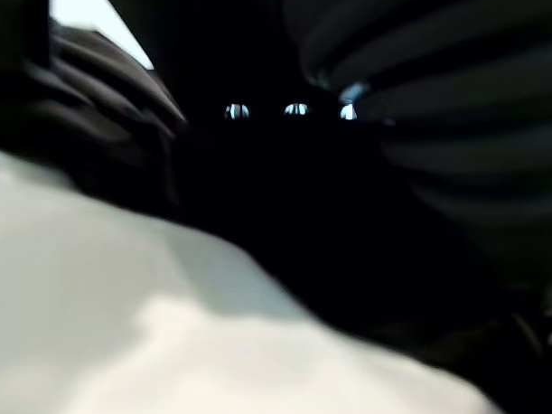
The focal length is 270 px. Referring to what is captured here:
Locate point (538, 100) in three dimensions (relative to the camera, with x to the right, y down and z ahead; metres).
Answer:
(0.053, -0.021, 0.053)

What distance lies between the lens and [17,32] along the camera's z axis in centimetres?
8.7

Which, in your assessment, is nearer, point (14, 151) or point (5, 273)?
point (5, 273)

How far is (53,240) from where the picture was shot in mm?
70

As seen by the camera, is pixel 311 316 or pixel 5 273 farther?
pixel 311 316

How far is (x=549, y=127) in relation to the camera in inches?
2.56

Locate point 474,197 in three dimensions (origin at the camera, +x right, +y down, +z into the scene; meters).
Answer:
(0.064, -0.003, 0.086)

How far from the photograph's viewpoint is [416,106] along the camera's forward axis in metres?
0.078

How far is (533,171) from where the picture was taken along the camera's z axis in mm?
72

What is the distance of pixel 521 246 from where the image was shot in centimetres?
8.6

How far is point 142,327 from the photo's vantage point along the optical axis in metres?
0.062

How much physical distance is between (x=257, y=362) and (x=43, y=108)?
0.101 m

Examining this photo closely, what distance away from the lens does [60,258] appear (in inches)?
2.66

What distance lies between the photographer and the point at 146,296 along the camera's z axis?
0.224 feet

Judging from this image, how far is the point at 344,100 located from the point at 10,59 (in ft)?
0.348

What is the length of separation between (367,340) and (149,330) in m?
0.078

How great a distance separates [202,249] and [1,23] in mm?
89

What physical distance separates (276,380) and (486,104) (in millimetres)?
77

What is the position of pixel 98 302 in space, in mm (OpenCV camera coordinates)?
(-40, 22, 64)

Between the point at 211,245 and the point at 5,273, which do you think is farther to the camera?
the point at 211,245

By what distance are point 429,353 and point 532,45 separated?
0.340 ft
